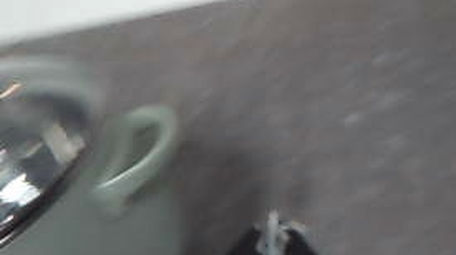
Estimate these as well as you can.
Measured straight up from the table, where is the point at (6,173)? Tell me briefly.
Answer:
Its height is 3.1 inches.
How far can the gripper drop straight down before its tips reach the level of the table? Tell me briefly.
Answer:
The drop is 9.7 inches.
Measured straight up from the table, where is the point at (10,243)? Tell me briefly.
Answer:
It's 5.1 inches up.
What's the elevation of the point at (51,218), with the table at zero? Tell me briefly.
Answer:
It's 4.9 inches up.
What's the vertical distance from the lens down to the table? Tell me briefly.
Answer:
The camera is at 13.3 inches.
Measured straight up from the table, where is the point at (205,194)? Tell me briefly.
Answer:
Its height is 0.0 inches.
